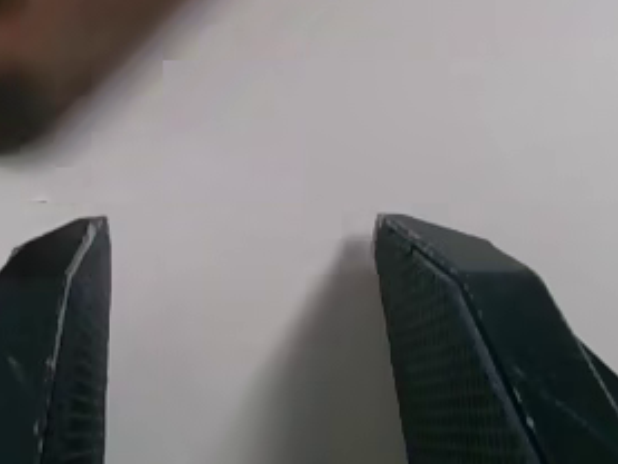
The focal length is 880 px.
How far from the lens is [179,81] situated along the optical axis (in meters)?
0.139

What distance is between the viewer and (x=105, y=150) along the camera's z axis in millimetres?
131

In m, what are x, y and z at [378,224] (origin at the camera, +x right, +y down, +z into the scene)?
(0.008, -0.001, 0.110)

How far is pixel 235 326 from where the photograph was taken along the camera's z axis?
11.1cm

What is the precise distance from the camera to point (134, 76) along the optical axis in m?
0.140

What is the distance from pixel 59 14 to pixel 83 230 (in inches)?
1.52

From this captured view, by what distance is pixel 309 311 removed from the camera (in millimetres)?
112

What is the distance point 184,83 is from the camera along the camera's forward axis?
0.138 meters

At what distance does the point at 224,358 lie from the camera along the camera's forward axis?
0.357 ft

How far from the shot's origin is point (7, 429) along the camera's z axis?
2.58 inches

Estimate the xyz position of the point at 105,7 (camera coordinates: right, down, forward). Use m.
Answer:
(-0.031, -0.034, 0.129)

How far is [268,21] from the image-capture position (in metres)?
0.145

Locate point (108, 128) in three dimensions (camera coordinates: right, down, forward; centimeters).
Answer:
(-3.1, -1.6, 13.4)
